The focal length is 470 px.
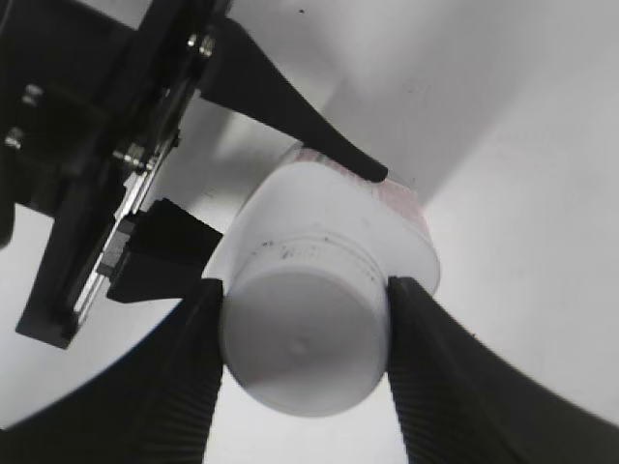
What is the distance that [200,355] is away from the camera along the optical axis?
0.310 feet

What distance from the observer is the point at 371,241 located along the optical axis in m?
0.112

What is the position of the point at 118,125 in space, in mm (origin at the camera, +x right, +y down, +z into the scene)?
(-46, -21, 113)

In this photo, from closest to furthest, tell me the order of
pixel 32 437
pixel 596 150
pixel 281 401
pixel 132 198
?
1. pixel 32 437
2. pixel 281 401
3. pixel 132 198
4. pixel 596 150

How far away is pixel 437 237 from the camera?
0.214 metres

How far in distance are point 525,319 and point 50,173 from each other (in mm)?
200

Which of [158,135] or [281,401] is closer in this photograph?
[281,401]

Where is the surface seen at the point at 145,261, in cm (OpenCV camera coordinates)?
(-4.7, 1.3, 13.4)

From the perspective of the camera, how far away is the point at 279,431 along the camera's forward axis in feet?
0.845

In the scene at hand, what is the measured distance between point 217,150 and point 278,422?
149 millimetres

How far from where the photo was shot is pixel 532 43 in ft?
0.618

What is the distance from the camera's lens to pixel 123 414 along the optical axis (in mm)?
66

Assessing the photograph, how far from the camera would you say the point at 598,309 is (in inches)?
8.39

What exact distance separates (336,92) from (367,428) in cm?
17.1

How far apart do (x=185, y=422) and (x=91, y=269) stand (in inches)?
3.16

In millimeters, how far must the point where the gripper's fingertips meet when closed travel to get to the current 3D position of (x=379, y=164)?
53

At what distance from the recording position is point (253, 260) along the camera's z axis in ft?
0.315

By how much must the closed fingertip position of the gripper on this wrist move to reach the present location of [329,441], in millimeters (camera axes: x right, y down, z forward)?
(10, 95, 133)

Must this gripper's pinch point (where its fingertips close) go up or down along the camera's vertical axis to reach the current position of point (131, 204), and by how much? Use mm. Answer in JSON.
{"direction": "up", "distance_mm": 28}

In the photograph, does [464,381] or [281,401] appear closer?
[464,381]

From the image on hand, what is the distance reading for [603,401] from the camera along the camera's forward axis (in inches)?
8.81

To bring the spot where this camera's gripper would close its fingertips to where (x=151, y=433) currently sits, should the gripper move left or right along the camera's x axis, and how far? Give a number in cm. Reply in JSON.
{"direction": "left", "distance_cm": 2.1}

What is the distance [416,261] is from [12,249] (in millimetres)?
215

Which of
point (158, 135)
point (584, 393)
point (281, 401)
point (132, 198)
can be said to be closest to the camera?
point (281, 401)

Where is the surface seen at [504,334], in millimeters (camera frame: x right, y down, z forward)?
(89, 56, 222)

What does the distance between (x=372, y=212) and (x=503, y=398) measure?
0.053 metres

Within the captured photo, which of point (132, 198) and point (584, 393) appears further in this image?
point (584, 393)
